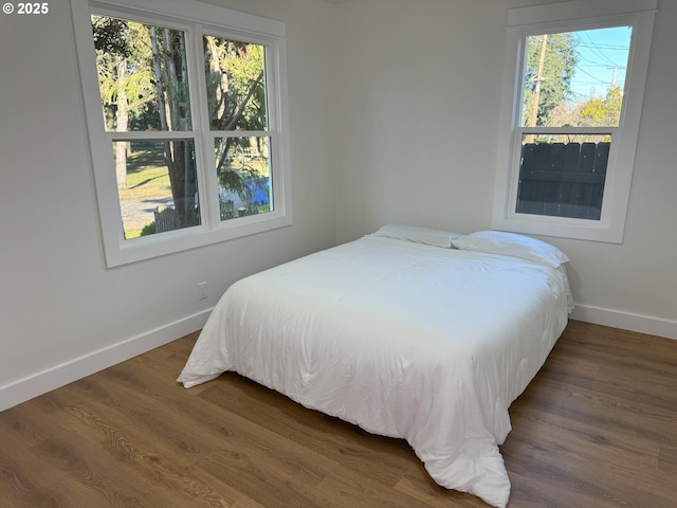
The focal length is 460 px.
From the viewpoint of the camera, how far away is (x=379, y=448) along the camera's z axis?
212 cm

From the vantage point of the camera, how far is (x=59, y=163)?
8.11ft

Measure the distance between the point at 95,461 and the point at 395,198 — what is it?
9.90 ft

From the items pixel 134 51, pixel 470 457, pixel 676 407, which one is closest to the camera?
pixel 470 457

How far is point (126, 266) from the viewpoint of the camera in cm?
287

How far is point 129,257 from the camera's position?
9.37ft

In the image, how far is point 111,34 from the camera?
8.86ft

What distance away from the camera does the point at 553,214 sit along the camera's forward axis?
353 cm

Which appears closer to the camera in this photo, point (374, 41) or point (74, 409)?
point (74, 409)

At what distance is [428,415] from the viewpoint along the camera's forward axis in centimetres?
191

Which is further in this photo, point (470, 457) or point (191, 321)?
point (191, 321)

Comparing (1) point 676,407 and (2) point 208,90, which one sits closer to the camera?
(1) point 676,407

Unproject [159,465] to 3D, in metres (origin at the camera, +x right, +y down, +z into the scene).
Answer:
(-0.79, 0.92, 2.01)

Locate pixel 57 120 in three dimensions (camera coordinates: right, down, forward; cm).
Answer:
(-149, -71, 244)

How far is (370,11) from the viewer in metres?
3.95

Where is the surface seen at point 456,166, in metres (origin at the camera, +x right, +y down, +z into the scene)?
(0.97, -0.72, 3.79)

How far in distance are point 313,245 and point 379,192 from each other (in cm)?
79

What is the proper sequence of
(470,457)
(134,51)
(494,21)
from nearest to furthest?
(470,457) → (134,51) → (494,21)

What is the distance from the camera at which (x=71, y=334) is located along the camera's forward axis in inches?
105

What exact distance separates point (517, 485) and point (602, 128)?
2.51 metres

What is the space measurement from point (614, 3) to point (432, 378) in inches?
108

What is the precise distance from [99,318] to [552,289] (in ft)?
8.94

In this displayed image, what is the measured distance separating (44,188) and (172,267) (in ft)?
3.06
